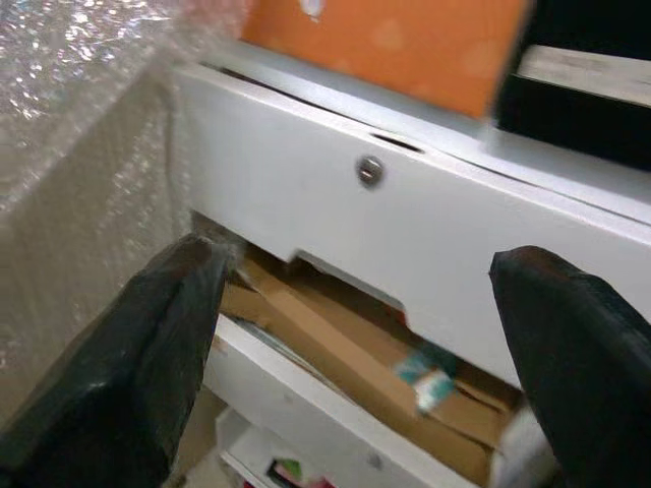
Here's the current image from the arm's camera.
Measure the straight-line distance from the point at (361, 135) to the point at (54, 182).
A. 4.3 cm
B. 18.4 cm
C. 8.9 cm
B
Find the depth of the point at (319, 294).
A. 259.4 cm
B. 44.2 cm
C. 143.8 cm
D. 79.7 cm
B
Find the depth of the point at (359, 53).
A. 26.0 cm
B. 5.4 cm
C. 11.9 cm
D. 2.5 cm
A
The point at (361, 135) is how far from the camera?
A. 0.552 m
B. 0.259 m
B
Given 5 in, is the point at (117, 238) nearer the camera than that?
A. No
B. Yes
A
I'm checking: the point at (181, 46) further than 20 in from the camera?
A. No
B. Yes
A
